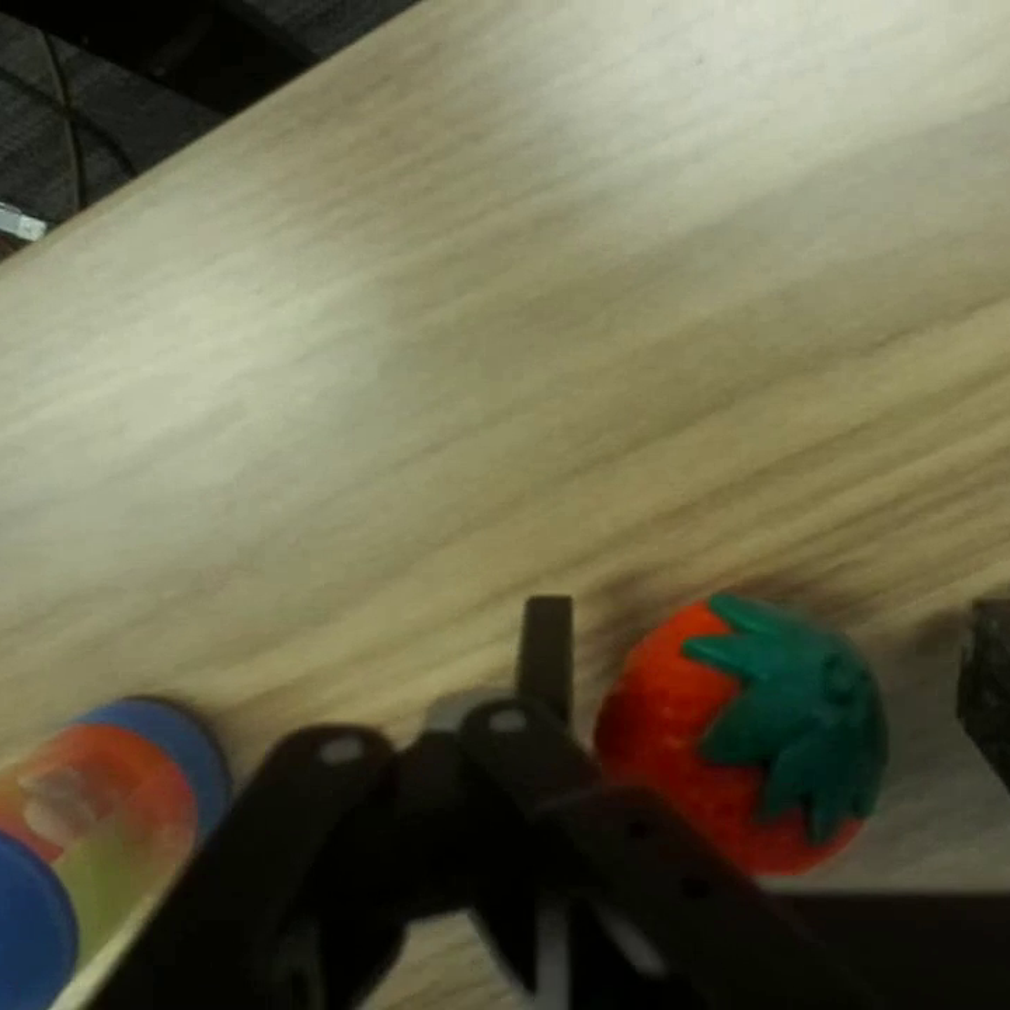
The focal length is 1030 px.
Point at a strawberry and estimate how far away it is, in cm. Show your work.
Position in the image: (741, 738)
Opposite edges: (639, 641), (873, 811)
Apparent size = √((873 - 639)² + (811 - 641)²) = 289 px
Physical size ≈ 4.4 cm
Depth = focal length · physical size / apparent size = 1030 · 4.4 / 289 = 15.7 cm
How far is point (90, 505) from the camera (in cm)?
18.9
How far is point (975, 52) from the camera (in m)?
0.161
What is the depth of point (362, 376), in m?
0.180
